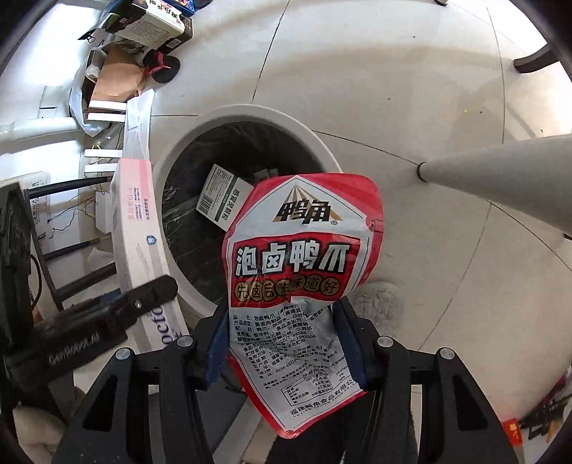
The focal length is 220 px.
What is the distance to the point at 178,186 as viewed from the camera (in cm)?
27.2

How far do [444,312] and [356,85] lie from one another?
561 mm

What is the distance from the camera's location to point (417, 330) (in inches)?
17.75

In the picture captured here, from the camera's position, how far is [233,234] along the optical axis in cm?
9.6

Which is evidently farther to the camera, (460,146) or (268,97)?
(268,97)

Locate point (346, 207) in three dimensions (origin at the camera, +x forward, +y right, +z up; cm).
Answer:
(8.5, 2.5, 1.4)

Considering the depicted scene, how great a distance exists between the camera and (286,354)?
99 millimetres

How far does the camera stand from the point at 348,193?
0.09 meters

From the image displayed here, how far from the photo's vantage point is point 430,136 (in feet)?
1.11

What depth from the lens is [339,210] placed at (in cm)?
8.4

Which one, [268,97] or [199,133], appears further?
[268,97]

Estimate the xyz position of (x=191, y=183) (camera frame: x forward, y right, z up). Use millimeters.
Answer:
(288, -134, 84)

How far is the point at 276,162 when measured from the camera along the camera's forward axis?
301 mm

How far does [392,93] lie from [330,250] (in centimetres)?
45.2

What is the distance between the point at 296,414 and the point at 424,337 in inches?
21.01

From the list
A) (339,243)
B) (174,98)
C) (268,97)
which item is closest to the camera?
(339,243)

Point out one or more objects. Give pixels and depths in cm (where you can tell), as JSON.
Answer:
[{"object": "slipper", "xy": [168, 69], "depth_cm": 44.3}, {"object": "toothpaste box", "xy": [138, 236]}, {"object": "grey table leg", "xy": [501, 168]}]

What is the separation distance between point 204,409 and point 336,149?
740 mm
